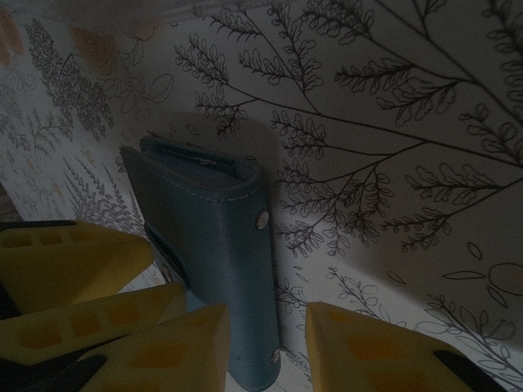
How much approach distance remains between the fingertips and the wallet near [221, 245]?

16 millimeters

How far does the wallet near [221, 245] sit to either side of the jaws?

15 millimeters to the left

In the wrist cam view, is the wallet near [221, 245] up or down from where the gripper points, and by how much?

14 millimeters up

